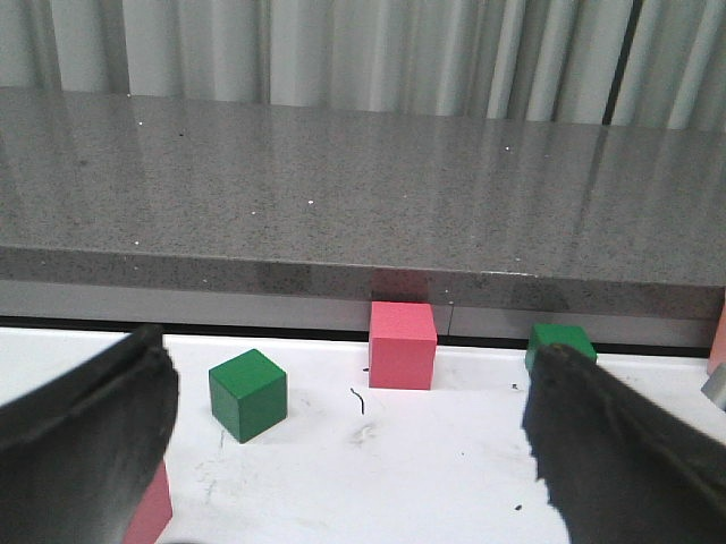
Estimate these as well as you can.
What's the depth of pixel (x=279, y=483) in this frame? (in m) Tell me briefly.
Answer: Pixel (x=279, y=483) appears at a camera distance of 0.432 m.
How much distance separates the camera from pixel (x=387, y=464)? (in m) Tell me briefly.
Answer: The distance from the camera to pixel (x=387, y=464) is 0.454 m.
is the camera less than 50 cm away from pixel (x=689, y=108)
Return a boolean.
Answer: false
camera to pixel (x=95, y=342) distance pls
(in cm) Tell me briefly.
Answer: The estimated depth of pixel (x=95, y=342) from the camera is 56.9 cm.
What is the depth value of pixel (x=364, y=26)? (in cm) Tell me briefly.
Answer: From where the picture was taken, pixel (x=364, y=26) is about 105.9 cm away.
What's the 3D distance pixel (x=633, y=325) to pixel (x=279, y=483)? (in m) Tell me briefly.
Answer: A straight line from pixel (x=633, y=325) to pixel (x=279, y=483) would be 0.393 m long.
